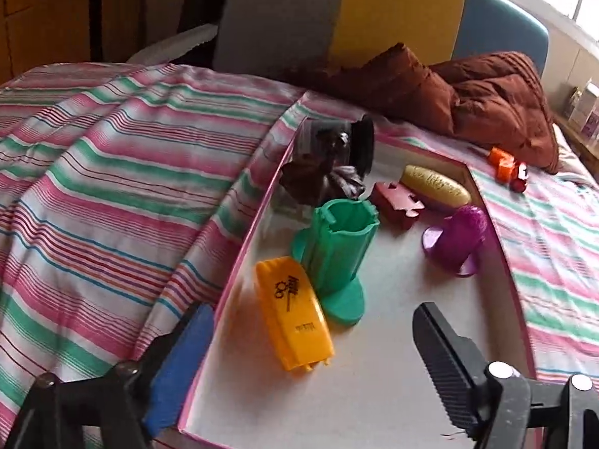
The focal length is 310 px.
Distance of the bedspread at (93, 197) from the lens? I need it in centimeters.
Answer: 22.4 centimetres
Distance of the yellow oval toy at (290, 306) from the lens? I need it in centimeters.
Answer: 15.1 centimetres
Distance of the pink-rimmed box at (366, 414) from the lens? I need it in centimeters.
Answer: 14.1 centimetres
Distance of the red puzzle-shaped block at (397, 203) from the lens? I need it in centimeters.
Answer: 25.5 centimetres
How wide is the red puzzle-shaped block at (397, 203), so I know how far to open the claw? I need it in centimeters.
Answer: 4.8 centimetres
